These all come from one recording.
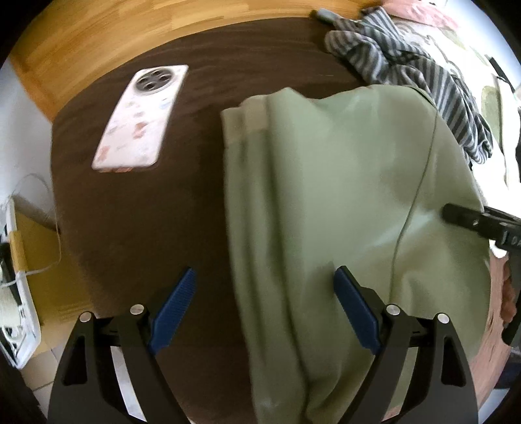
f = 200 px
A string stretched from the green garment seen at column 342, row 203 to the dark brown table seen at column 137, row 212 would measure 0.154 metres.
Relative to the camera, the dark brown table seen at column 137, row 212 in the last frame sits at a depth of 0.141 metres.
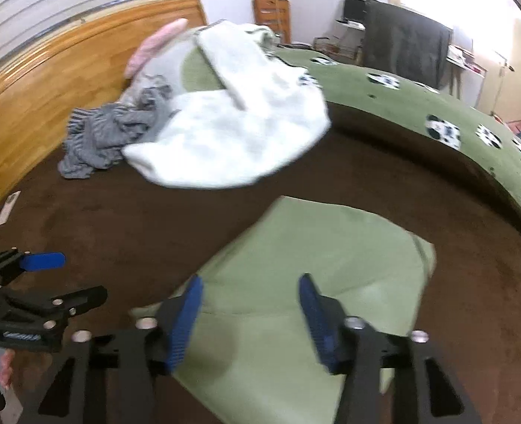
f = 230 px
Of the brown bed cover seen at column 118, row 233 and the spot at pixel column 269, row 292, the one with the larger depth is the brown bed cover seen at column 118, row 233.
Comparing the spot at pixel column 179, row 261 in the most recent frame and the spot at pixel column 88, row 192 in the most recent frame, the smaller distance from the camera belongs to the spot at pixel column 179, row 261 in the most recent frame.
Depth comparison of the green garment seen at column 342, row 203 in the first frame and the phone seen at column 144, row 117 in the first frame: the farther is the phone.
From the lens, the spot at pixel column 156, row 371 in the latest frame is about 0.062 metres away.
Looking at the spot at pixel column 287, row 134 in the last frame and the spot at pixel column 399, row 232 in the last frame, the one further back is the spot at pixel column 287, row 134 in the last frame.
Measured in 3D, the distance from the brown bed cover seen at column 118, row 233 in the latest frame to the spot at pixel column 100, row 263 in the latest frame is 0.073 metres.
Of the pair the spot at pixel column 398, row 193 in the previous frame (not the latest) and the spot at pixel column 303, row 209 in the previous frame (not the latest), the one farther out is the spot at pixel column 398, row 193 in the previous frame (not the latest).
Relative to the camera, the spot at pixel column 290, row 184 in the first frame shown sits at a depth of 0.108 metres.
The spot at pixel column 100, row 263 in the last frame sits 0.349 metres from the camera.
